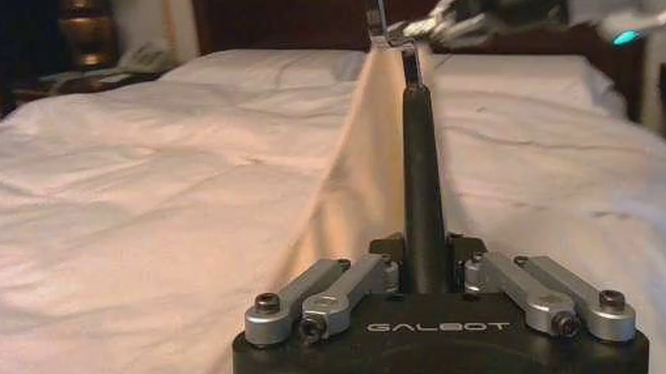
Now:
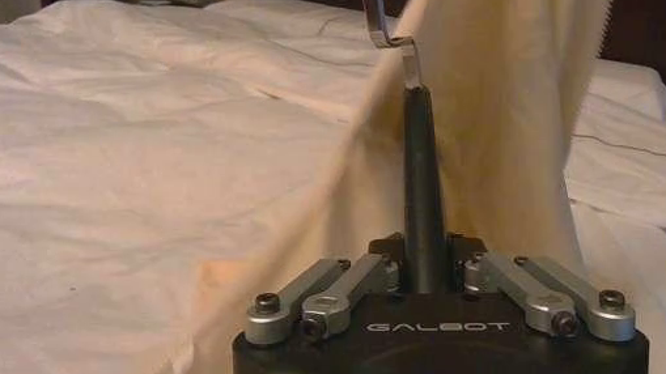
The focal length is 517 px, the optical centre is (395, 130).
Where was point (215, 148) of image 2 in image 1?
[219, 224]
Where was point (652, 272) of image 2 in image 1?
[585, 253]
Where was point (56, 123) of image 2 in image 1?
[77, 232]
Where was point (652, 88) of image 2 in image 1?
[580, 76]
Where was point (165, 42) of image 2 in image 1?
[142, 127]
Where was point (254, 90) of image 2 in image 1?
[235, 158]
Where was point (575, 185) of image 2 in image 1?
[522, 190]
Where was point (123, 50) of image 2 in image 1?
[104, 141]
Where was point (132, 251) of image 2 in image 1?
[182, 330]
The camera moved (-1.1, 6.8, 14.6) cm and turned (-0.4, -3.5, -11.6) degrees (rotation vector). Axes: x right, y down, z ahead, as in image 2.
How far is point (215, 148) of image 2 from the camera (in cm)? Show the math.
Same point in image 1: (219, 224)
Lens distortion: small
Without the rotation = (219, 224) rotated by (0.4, 3.5, 11.6) degrees = (239, 185)
Disparity in y = 185 - 148 = 37 px
Pixels from centre = 185 - 130 = 55 px
Depth = (focal length * move down - pixels from centre * move ahead) / disparity = (517 * 6.8 - 55 * 14.6) / 37 = (3515.6 - 803) / 37 = 2712.6 / 37 = 73.3 cm
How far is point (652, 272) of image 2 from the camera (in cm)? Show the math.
Same point in image 1: (585, 253)
Lens distortion: small
Without the rotation = (585, 253) rotated by (0.4, 3.5, 11.6) degrees = (592, 292)
Disparity in x = 592 - 652 = -60 px
Pixels from centre = 592 - 395 = 197 px
Depth = (focal length * move right - pixels from centre * move ahead) / disparity = (517 * (-1.1) - 197 * 14.6) / (-60) = (-568.7 - 2876.2) / (-60) = -3444.9 / (-60) = 57.4 cm
